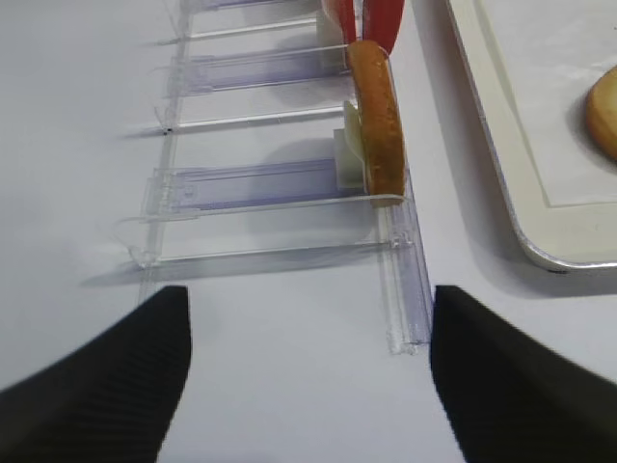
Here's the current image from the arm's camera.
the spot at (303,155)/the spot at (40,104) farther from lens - The spot at (40,104)
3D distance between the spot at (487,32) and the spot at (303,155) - 188 millimetres
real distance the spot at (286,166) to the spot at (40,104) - 235 millimetres
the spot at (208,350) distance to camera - 286 millimetres
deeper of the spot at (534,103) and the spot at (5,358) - The spot at (534,103)
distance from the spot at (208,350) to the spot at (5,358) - 132 millimetres
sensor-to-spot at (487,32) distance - 391 millimetres
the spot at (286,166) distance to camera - 349 millimetres
